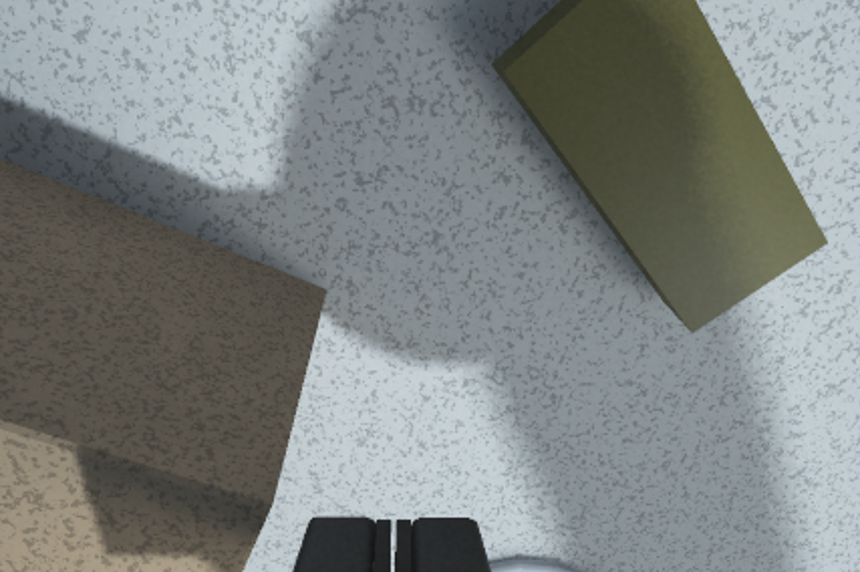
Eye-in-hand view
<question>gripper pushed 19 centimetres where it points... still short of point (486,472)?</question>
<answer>No</answer>
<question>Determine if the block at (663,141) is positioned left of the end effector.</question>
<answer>No</answer>
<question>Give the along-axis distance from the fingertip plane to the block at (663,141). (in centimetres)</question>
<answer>6.7 centimetres or so.</answer>
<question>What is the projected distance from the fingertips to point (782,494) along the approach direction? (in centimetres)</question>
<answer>Point (782,494): 8.2 centimetres.</answer>
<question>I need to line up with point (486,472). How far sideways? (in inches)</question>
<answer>1.0 inches right or so.</answer>
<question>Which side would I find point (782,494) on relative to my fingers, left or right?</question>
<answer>Point (782,494)? right.</answer>
